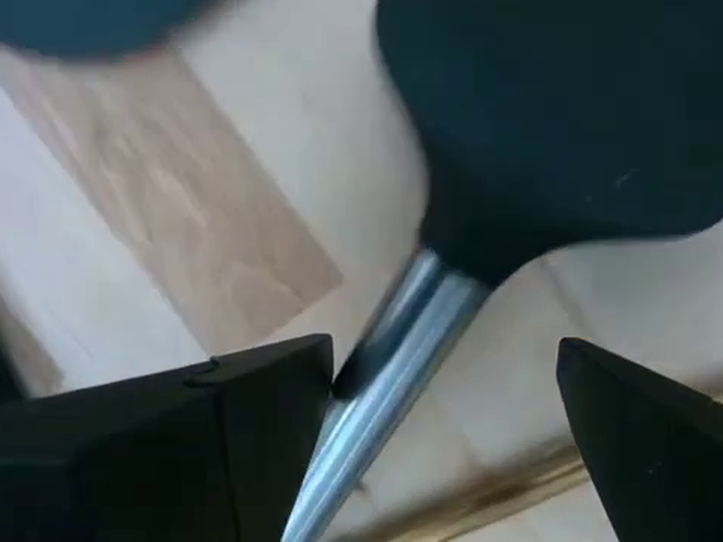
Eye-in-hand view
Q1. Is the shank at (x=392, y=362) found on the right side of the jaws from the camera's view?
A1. no

